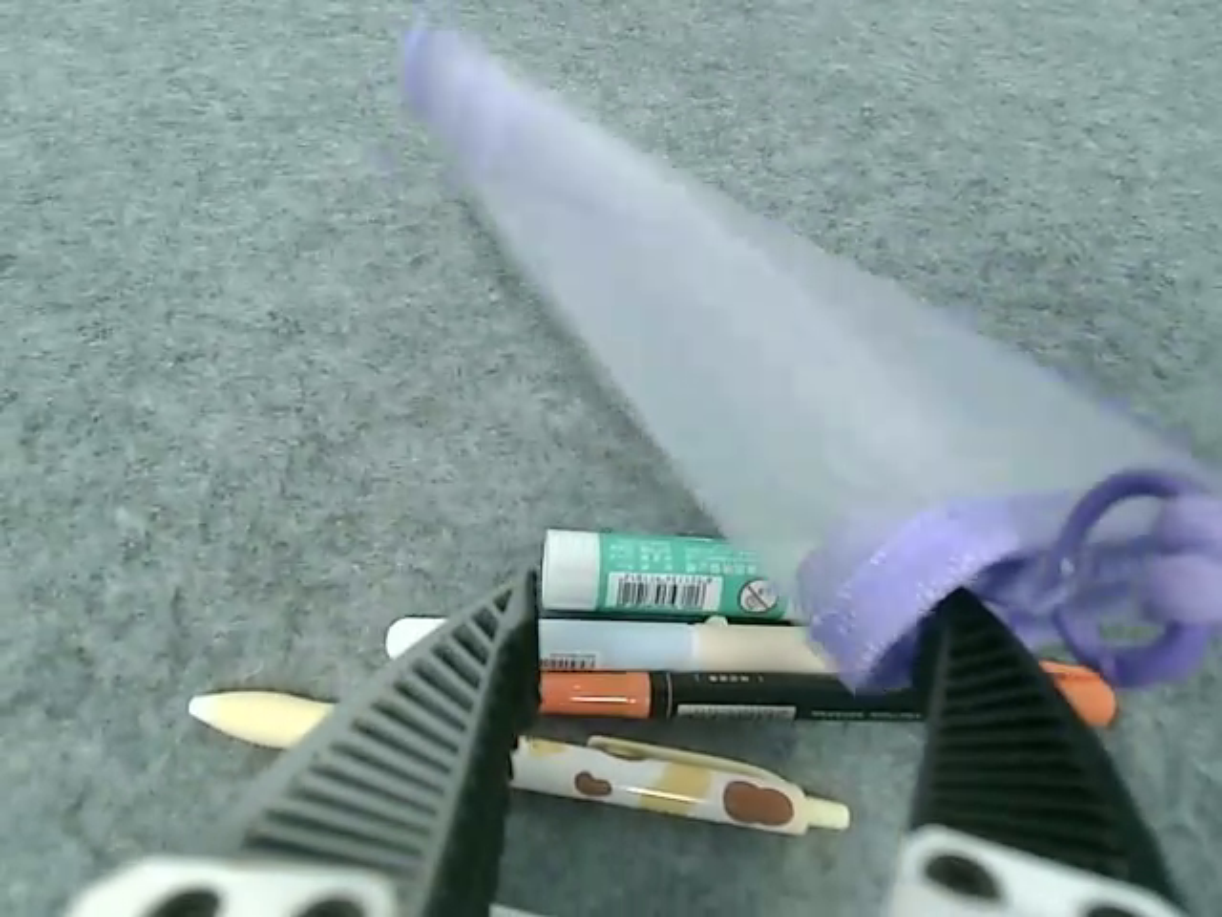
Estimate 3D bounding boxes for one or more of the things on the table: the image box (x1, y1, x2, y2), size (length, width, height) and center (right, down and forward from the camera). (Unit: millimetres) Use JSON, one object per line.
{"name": "green glue stick", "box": [540, 529, 798, 623], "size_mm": [63, 16, 16], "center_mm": [14, 32, 217]}

